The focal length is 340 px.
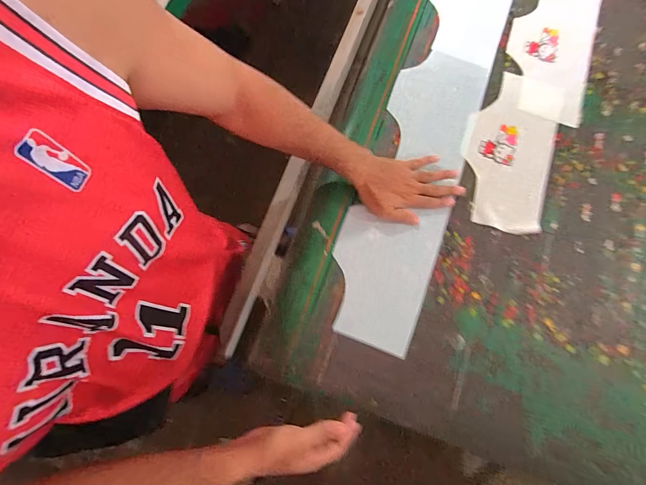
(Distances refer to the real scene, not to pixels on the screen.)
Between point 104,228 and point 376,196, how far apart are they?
40.5 centimetres

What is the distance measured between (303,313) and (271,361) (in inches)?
3.62

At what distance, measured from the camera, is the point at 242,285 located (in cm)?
56.3

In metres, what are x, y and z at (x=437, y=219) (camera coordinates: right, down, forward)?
(0.202, -0.041, 0.591)

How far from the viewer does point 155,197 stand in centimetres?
29.6

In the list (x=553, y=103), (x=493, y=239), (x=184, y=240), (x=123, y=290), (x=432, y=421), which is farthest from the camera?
(x=553, y=103)

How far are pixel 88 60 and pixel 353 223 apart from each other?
0.439 meters

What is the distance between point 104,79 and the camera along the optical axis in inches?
8.76

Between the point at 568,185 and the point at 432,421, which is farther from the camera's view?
the point at 568,185

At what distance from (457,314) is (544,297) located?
0.513 ft

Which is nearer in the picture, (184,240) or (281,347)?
(184,240)

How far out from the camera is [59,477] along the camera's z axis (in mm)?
359

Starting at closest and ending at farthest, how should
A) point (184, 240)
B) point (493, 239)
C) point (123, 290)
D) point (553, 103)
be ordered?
point (123, 290)
point (184, 240)
point (493, 239)
point (553, 103)

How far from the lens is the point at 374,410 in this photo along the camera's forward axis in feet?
1.717

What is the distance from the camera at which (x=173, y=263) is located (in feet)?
1.183

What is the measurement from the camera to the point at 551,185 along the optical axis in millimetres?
621

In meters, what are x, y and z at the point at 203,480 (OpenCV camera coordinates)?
(-0.139, 0.276, 0.389)

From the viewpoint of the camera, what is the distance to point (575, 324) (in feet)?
1.858

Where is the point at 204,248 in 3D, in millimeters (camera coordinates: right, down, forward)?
(-154, 8, 435)

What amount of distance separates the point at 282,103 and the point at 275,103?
1.2 centimetres

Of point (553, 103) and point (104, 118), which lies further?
point (553, 103)

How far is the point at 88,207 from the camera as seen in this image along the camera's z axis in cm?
22.9

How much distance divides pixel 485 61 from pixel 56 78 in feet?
2.363
